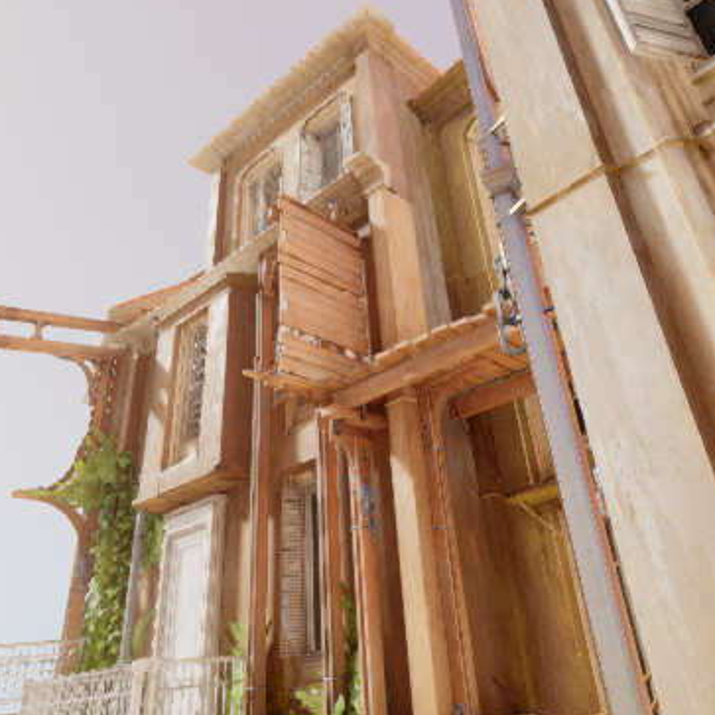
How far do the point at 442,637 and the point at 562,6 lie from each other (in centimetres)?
703

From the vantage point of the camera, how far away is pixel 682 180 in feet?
9.72

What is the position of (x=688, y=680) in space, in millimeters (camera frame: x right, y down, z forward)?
(1252, 1191, 2509)

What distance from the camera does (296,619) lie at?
10.4m

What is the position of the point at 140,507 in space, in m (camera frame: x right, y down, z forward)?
(-4.14, 2.75, 13.06)

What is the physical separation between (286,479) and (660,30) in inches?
365

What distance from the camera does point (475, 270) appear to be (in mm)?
11333

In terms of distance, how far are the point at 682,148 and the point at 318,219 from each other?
8.01 m

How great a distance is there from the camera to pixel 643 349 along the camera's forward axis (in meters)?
2.87

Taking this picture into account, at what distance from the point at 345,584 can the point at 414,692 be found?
191 cm

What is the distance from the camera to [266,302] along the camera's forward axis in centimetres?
1251

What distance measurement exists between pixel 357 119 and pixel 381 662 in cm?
932

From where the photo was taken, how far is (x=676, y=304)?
9.45ft

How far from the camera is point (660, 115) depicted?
3.15 meters

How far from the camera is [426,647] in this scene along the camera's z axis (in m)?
7.92

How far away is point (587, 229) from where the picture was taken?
322cm

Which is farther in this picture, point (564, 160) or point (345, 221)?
point (345, 221)

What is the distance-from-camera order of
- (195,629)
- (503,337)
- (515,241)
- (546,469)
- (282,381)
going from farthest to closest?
(195,629)
(546,469)
(282,381)
(503,337)
(515,241)

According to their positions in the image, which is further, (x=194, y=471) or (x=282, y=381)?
(x=194, y=471)

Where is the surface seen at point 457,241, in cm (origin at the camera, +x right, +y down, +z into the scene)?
(194, -229, 1185)

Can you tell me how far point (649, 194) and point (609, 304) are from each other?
25.1 inches

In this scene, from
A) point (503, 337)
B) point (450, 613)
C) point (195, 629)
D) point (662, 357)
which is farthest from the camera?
point (195, 629)

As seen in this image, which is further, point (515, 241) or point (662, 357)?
point (515, 241)
